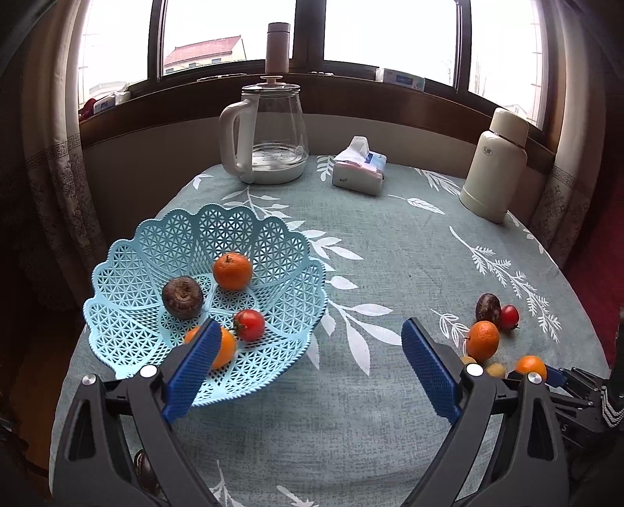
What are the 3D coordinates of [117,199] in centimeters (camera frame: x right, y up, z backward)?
(-72.2, 21.2, -67.2)

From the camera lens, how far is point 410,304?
240 millimetres

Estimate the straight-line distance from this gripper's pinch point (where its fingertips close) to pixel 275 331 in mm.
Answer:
79

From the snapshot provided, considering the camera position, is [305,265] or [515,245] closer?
[305,265]

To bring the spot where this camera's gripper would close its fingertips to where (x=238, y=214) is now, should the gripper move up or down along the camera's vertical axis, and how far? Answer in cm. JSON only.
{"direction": "up", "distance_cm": 8.1}

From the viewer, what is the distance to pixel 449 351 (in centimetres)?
7.9

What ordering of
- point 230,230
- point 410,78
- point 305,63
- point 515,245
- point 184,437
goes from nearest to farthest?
point 184,437 < point 230,230 < point 515,245 < point 410,78 < point 305,63

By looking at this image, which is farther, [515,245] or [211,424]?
[515,245]

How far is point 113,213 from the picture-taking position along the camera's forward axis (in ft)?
2.314

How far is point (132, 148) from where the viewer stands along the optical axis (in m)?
0.573

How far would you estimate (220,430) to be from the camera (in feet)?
0.432

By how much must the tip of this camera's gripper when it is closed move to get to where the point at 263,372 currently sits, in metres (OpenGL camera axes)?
(-0.032, -0.046, -0.019)

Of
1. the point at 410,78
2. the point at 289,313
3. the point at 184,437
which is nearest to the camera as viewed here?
the point at 184,437

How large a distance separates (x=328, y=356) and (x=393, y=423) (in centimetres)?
8.1

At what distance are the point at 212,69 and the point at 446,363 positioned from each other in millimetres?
882

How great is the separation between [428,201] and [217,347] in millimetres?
450

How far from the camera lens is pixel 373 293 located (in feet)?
0.821

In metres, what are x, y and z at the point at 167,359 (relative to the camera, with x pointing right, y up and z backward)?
(-0.055, -0.040, -0.075)

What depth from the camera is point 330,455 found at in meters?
0.125

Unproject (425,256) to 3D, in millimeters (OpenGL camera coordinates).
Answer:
(159, -1, -302)

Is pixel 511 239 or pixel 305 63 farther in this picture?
pixel 305 63

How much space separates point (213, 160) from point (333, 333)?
2.050ft

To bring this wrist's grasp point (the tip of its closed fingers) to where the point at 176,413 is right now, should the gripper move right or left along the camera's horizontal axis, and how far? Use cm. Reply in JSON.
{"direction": "left", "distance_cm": 4.4}

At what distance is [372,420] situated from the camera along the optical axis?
0.147m

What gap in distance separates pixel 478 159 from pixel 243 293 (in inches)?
20.30

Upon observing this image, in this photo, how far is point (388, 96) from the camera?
52.2cm

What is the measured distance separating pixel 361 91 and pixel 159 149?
2.040 feet
